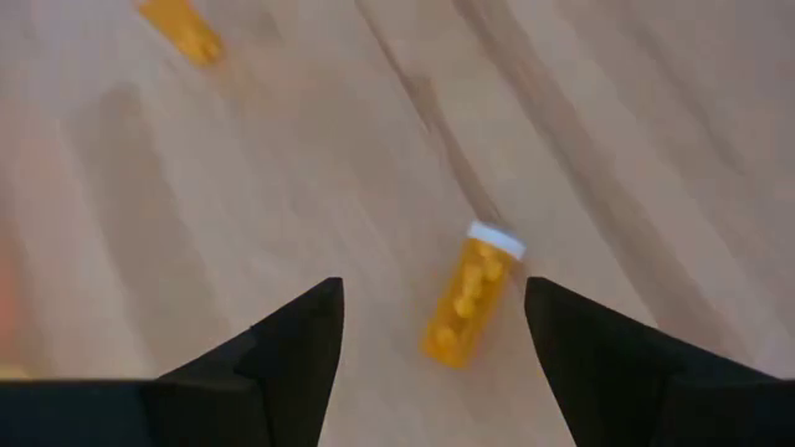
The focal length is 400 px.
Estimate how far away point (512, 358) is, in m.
0.187
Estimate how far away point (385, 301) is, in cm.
19.9
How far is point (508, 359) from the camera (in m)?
0.187
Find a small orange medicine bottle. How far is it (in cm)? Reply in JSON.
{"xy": [492, 252], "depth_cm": 17.7}
